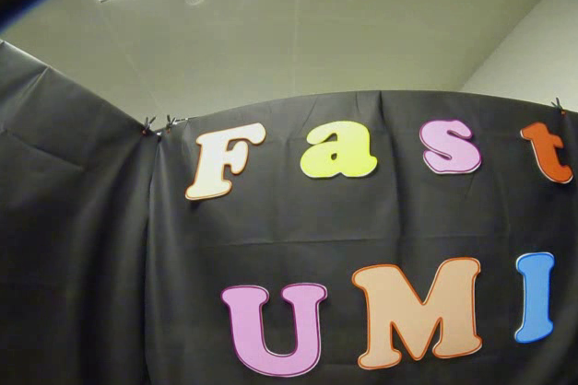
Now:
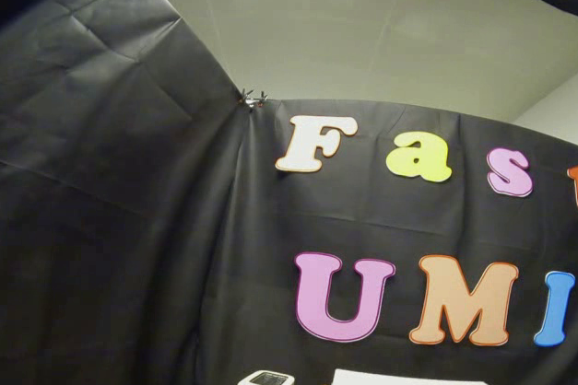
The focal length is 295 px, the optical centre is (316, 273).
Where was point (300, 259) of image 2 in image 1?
[227, 295]
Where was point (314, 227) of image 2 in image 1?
[234, 256]
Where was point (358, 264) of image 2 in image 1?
[285, 292]
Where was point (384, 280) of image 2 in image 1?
[317, 305]
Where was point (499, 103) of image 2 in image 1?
[439, 72]
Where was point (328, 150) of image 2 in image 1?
[237, 166]
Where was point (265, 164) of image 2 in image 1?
[177, 194]
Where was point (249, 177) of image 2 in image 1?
[165, 212]
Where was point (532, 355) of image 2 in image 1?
[517, 354]
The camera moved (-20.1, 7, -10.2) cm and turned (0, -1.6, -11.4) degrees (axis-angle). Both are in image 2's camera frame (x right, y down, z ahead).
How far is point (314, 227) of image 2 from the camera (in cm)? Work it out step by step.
Same point in image 1: (234, 256)
Lens distortion: too large to triangulate
Depth by eye ≈ 96.1 cm
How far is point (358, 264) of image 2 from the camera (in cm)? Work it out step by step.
Same point in image 1: (285, 292)
Lens distortion: small
With the camera's turn undone = (285, 292) rotated by (0, 1.6, 11.4) degrees = (290, 286)
Parallax in x = 290 − 358 = -68 px
Pixels from centre = 290 − 316 = -26 px
Depth = (focal length × move right − pixels from centre × move ahead) ÷ parallax = (295 × (-20.1) − (-26) × (-10.2)) ÷ (-68) = (-5929.5 − 265.2) ÷ (-68) = -6194.7 ÷ (-68) = 91.1 cm
